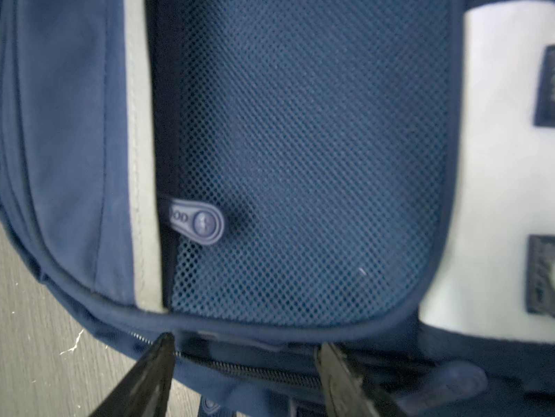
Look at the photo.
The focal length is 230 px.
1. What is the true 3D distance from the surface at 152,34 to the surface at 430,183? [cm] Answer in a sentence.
It's about 9.8cm.
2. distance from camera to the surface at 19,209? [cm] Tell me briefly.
Maybe 7.4cm.
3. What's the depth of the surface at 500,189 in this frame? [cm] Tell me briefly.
About 7.9cm from the camera.
